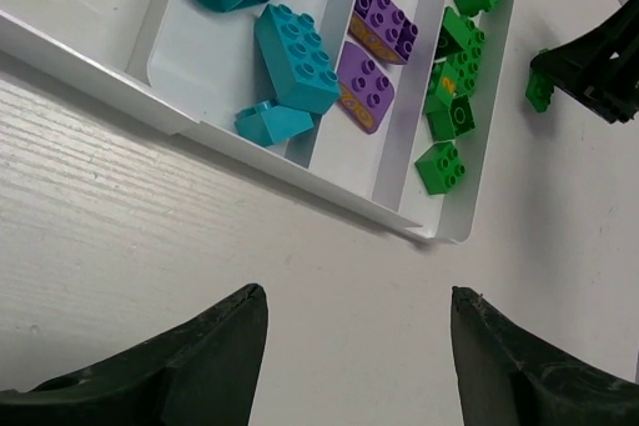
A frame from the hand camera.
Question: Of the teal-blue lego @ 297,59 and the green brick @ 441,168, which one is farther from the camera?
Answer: The green brick, it's more distant.

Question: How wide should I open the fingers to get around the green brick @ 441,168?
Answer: Somewhere near 3.7 centimetres.

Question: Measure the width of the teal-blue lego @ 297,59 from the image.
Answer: Around 3.5 centimetres, I'd say.

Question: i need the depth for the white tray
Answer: 24.8 centimetres.

